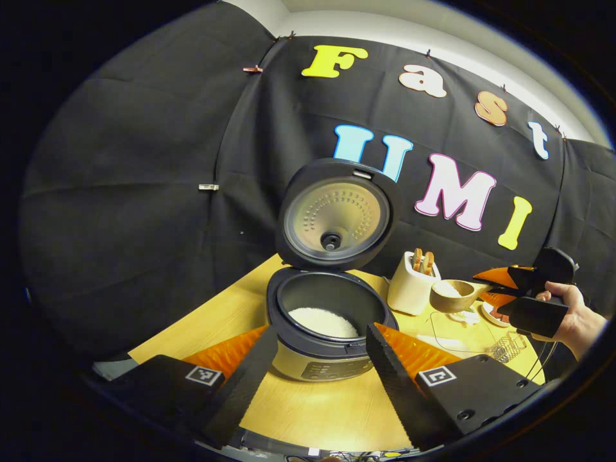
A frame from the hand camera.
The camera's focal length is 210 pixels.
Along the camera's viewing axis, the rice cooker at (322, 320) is 0.41 m out.
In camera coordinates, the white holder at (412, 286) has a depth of 0.52 m.
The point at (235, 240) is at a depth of 0.95 m.
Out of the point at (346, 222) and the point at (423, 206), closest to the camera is the point at (346, 222).
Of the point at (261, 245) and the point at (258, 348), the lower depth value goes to the point at (258, 348).
